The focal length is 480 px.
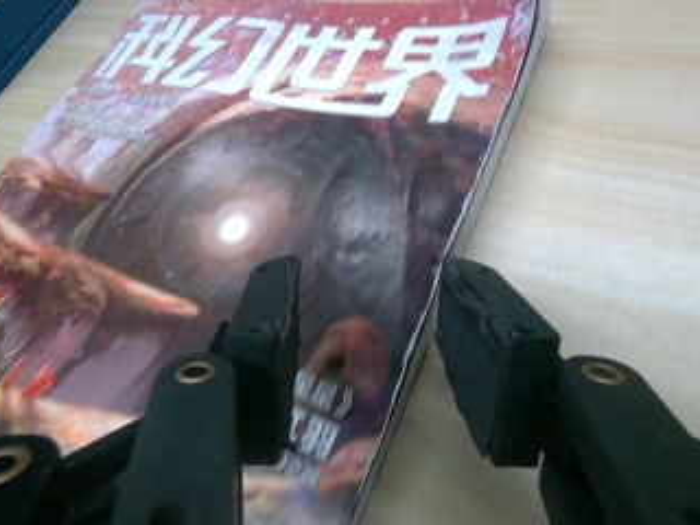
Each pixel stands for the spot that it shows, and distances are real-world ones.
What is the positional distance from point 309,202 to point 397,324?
46mm

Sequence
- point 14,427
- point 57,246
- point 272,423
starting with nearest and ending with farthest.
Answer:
point 272,423, point 14,427, point 57,246

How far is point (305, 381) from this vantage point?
0.368ft

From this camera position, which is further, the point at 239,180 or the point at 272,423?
the point at 239,180

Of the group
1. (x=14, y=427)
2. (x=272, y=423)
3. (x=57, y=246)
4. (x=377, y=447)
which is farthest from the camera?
(x=57, y=246)

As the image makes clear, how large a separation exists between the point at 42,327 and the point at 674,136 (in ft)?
0.618

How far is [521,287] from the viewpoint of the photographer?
119mm

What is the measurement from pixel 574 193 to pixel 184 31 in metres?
0.170

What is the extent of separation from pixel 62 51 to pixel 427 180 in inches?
8.37

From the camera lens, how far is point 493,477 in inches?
3.94

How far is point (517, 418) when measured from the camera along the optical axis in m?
0.073

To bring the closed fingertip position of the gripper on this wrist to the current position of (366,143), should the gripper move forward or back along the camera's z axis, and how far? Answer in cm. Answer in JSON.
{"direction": "forward", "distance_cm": 2.7}

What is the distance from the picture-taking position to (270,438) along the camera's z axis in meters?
0.075

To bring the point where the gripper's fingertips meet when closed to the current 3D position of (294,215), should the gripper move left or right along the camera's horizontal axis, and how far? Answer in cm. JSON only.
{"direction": "left", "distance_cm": 1.9}

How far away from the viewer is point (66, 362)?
0.439 ft

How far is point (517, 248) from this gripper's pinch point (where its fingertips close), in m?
0.042

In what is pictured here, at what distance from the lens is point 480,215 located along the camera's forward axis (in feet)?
0.431

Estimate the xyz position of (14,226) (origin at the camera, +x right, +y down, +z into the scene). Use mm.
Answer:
(-124, -13, 169)

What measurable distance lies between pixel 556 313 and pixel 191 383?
0.280ft

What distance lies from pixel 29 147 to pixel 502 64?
0.609 feet

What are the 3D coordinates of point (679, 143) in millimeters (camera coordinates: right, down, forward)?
(85, -31, 126)

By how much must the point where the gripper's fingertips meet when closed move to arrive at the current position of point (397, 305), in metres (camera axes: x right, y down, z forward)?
(0.008, 0.004, 0.001)

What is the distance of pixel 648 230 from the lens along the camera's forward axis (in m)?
0.117

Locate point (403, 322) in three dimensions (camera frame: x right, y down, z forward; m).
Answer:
(0.012, 0.014, 0.111)

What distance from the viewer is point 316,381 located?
111 millimetres

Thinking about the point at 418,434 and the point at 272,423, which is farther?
the point at 418,434
